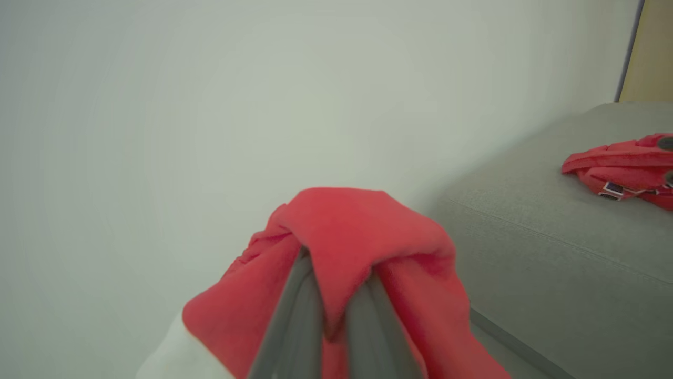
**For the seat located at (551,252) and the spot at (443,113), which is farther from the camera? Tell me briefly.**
That's the spot at (443,113).

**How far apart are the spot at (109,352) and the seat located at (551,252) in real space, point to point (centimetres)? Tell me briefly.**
70.4 centimeters

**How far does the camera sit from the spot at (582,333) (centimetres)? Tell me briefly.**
About 35.1 centimeters.

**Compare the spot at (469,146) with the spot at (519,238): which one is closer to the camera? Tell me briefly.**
The closer one is the spot at (519,238).

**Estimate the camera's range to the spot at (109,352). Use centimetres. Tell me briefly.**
37.5 centimeters.

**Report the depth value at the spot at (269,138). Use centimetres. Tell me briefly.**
Looks like 40.7 centimeters.

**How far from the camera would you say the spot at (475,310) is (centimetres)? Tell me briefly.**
I'd say 51.8 centimeters.

